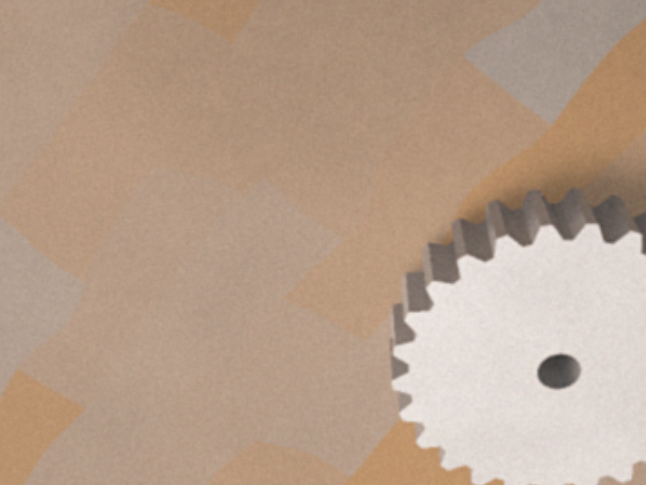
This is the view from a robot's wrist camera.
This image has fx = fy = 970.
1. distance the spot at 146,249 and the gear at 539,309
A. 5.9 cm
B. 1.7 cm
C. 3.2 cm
A.
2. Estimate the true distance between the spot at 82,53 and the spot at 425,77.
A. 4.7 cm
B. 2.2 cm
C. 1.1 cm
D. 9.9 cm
A.
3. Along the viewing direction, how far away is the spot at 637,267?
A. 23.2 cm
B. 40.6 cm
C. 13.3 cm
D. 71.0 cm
C.
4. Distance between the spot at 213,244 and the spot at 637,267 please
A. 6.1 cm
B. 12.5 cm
A.
